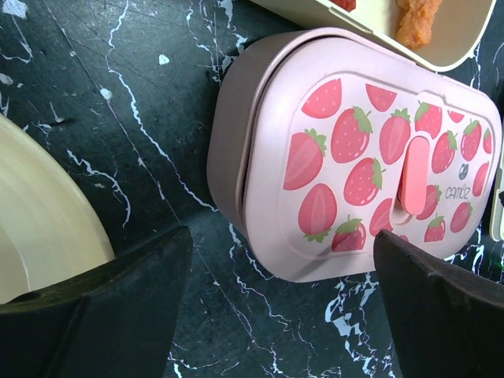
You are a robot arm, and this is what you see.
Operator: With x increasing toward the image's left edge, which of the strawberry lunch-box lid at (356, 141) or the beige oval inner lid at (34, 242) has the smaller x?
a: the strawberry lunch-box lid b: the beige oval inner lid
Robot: a: the strawberry lunch-box lid
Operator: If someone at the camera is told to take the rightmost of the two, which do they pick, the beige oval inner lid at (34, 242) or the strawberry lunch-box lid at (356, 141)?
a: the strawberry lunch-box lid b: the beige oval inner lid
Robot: a: the strawberry lunch-box lid
